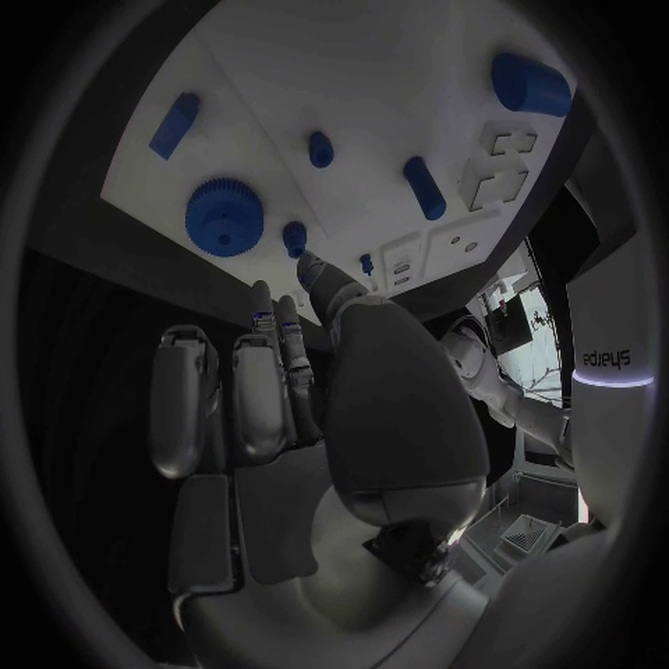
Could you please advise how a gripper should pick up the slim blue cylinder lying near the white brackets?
Close the fingers gently across its narrow width, near the middle, so that it doesn't roll or tip.
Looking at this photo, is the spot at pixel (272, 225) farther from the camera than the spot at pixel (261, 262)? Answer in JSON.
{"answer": false}
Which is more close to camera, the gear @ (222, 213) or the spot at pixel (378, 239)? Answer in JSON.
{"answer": "gear @ (222, 213)"}
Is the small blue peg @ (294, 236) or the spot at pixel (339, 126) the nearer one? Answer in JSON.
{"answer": "spot at pixel (339, 126)"}
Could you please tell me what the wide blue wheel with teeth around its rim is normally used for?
Transmitting rotation between machine parts
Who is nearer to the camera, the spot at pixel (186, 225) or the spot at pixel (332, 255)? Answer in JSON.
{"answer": "spot at pixel (186, 225)"}
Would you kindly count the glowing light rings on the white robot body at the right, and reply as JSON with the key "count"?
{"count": 1}
